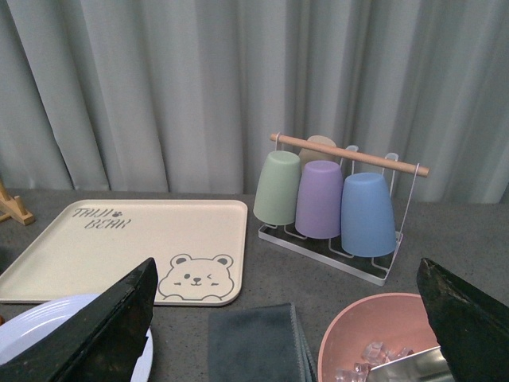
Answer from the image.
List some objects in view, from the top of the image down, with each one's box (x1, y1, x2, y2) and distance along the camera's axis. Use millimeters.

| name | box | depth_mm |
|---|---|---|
| cup drying rack | [258, 133, 429, 286] | 492 |
| green cup | [253, 150, 301, 225] | 503 |
| purple cup | [295, 160, 344, 239] | 452 |
| blue cup | [341, 173, 397, 258] | 427 |
| wooden stand | [0, 180, 35, 225] | 615 |
| cream bear tray | [0, 200, 247, 306] | 561 |
| pink bowl | [318, 293, 438, 382] | 334 |
| white plate | [0, 294, 153, 382] | 390 |
| dark gray cloth | [208, 303, 317, 382] | 381 |

